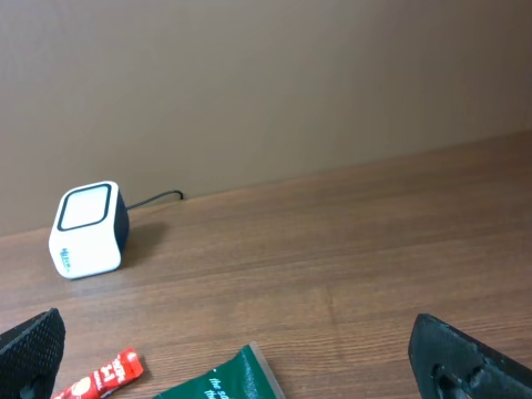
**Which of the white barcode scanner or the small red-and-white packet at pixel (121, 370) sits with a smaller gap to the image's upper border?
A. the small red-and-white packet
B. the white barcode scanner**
B. the white barcode scanner

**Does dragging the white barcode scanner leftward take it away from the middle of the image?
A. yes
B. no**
A. yes

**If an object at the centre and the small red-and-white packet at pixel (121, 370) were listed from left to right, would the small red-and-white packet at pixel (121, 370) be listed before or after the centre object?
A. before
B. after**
A. before

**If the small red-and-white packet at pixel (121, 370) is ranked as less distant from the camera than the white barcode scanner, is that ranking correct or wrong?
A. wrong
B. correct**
B. correct

